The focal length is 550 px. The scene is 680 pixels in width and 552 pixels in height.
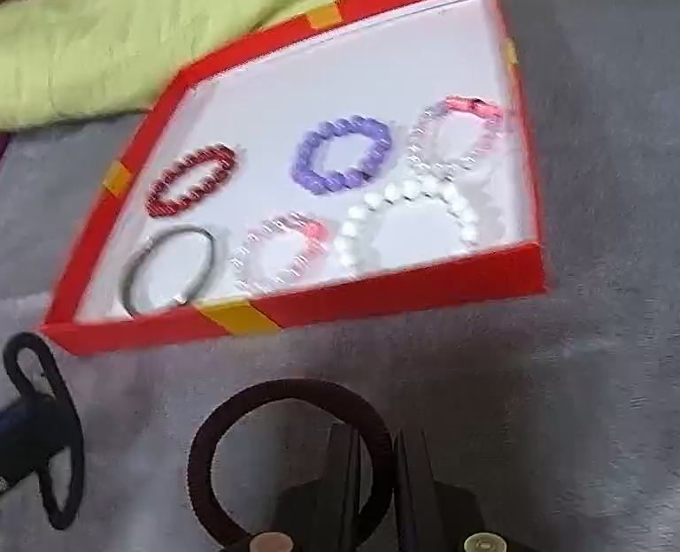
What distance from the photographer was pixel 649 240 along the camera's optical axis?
189mm

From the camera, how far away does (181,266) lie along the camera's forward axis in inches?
11.41

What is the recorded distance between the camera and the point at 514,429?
0.168 m

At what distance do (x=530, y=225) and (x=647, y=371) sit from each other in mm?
79

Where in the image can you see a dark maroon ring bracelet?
(229, 445)

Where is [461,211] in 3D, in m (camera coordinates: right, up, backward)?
(0.051, 0.027, -0.224)

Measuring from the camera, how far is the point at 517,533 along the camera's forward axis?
0.483ft

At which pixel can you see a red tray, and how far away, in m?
(415, 295), 0.204 m

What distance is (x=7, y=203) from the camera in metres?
0.512

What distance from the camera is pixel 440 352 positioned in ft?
0.649

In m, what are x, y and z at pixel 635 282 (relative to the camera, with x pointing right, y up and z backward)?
(0.109, -0.002, -0.180)

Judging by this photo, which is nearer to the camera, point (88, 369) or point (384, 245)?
point (384, 245)

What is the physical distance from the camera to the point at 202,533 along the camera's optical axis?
0.192m

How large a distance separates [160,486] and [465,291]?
0.152 meters

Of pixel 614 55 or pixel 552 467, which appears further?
pixel 614 55

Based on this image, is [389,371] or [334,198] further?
[334,198]

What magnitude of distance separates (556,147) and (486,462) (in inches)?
6.00

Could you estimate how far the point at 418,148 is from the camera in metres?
0.267

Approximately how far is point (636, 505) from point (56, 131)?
0.638 meters
